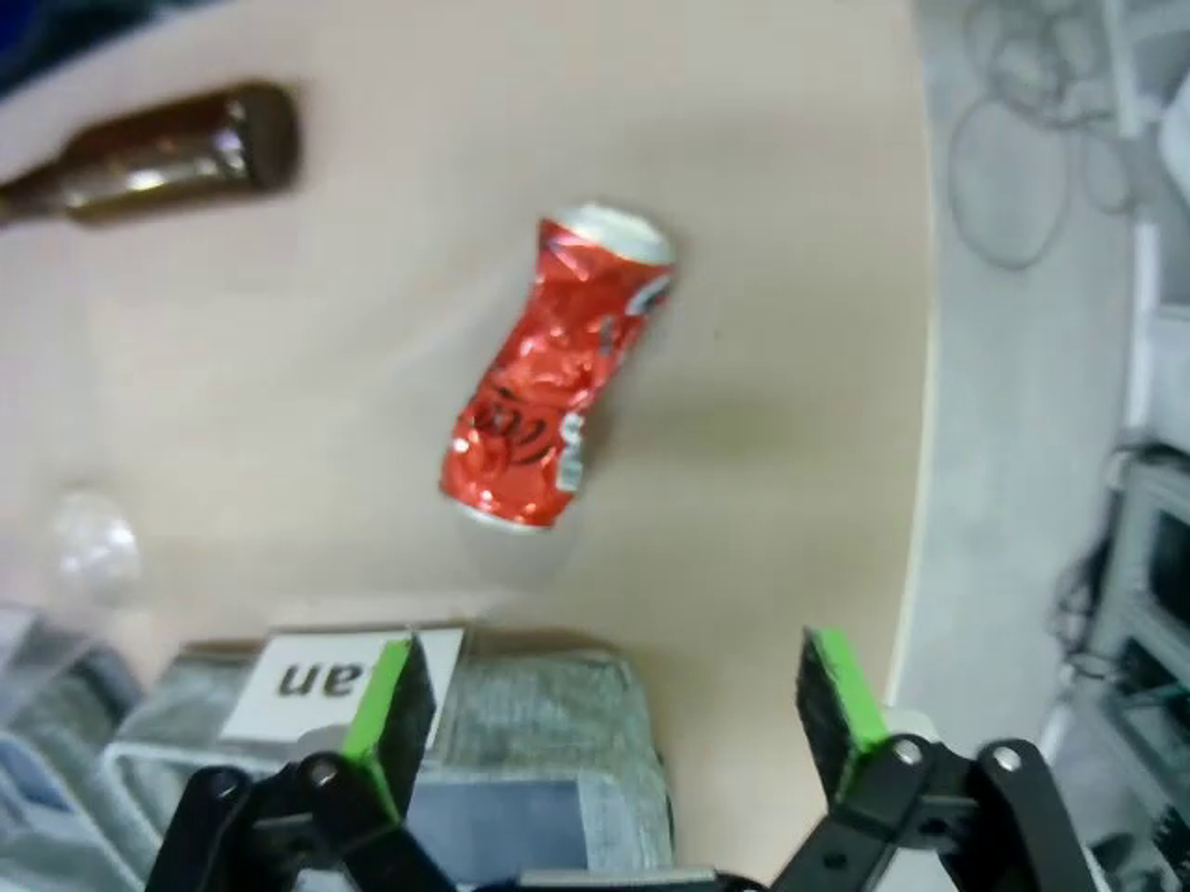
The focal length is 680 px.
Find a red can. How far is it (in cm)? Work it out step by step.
Position in the image: (553, 370)
Edge pixels: (491, 521), (624, 212)
Apparent size = √((624 − 491)² + (521 − 212)²) = 336 px
Real size ≈ 12.4 cm
Depth = focal length × real size ÷ apparent size = 680 × 12.4 ÷ 336 = 25.1 cm
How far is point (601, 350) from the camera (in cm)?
24.8
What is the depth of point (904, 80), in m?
0.235
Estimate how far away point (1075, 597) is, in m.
1.236
